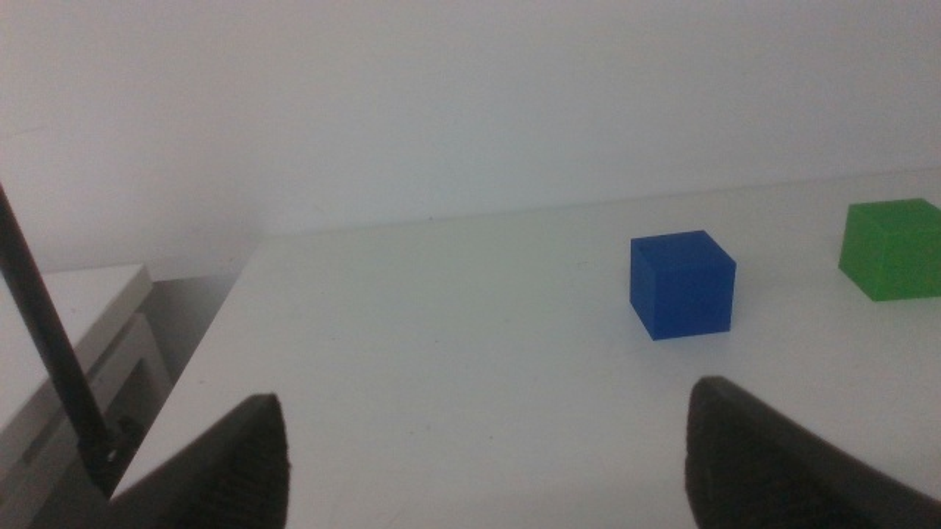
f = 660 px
What left-right shift would put the TCP in line with the blue cube seen at (684, 284)? Answer: Around 131mm to the right.
What depth does the camera see the thin dark rod seen at (52, 346) at? Answer: Close to 432mm.
How far is the green cube seen at (893, 249) from the end effector fingertips? Answer: About 423mm from the green cube seen at (893, 249).
How far past the fingertips, in the pointing direction, is the blue cube seen at (684, 284)? Answer: That'd be 288mm.
Sideways distance, fingertips to the thin dark rod seen at (52, 346)? Answer: 273mm to the left to line up with the thin dark rod seen at (52, 346).
